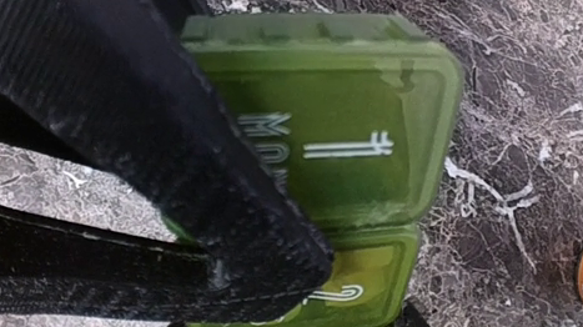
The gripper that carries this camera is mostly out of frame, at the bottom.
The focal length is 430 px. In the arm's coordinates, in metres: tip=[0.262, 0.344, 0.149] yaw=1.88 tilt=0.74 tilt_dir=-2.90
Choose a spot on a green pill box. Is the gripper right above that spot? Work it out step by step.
Green pill box: at (345, 101)
Going straight down, the gripper lands at: (297, 322)
Offset right in the image ~ 0.003 m
Offset up in the image ~ 0.039 m
Image right, in the arm's axes = (cos(yaw), sin(yaw)) = (cos(1.88), sin(1.88)) = (-0.304, 0.953)
Image up, in the arm's axes = (-sin(yaw), cos(yaw)) = (-0.953, -0.304)
Move = offset right * image right + offset up * image up = 0.003 * (-0.304, 0.953) + 0.039 * (-0.953, -0.304) = (-0.038, -0.009) m
Target = tip + move = (0.262, 0.344) + (-0.038, -0.009) = (0.224, 0.335) m
Length of the move = sqrt((-0.038)**2 + (-0.009)**2) = 0.039 m
Lined up (within 0.02 m)? 0.039 >= 0.02, so no
